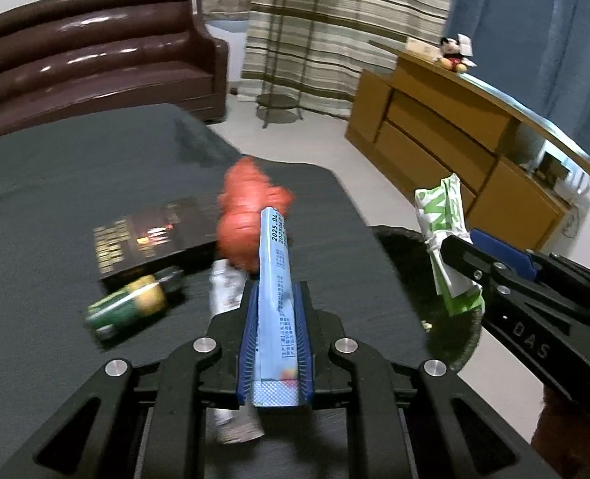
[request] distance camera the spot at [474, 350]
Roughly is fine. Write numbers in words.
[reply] twenty-nine centimetres
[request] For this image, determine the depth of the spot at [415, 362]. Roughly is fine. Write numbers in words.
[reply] seventeen centimetres
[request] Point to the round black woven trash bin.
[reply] [399, 241]
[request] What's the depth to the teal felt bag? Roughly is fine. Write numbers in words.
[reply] not found
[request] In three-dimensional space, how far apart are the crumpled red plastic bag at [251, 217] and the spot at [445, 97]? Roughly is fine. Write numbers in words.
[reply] one hundred sixteen centimetres
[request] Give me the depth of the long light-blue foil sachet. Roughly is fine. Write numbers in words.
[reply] twelve centimetres
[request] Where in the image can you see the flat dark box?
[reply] [151, 238]
